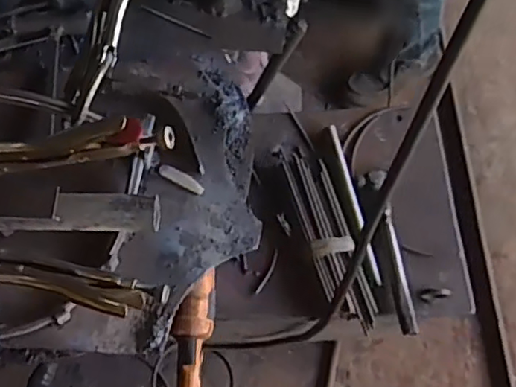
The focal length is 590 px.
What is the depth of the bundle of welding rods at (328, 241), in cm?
84.6
